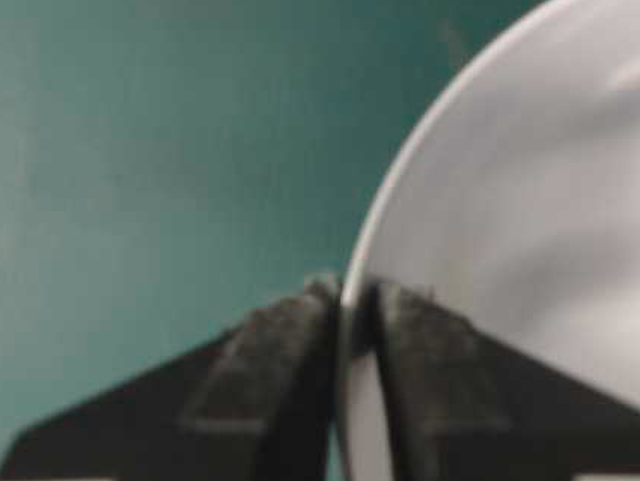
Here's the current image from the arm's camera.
Query: Quick one: how much further out is the surface at 136,361 than the white bowl located at 574,199 (meters)? Round it. Return JSON.
Result: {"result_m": 0.05}
Query: Estimate the true distance between the surface at 336,39 and the white bowl located at 574,199. [meters] Round it. Return JSON.
Result: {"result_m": 0.08}
Query: Give the 3D distance separating the surface at 51,392 and the surface at 136,361. [meters] Round it. Return JSON.
Result: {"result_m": 0.02}
Query: So how far away from us is the surface at 374,35 in this picture (meters)? Round it. Return JSON.
Result: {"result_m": 0.24}
Query: What's the distance to the surface at 520,3 from the camera position (meters)? Round it. Return JSON.
Result: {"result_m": 0.24}
Query: Tell me the distance between the camera and the surface at 30,205. [meters] Round it. Return JSON.
Result: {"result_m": 0.25}
Query: Checking: how far is the surface at 205,305 from my camera right now (meters)? Round it. Return JSON.
Result: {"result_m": 0.24}
Query: Camera-to-surface at 336,39 range (meters)? Round it. Return JSON.
Result: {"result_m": 0.24}
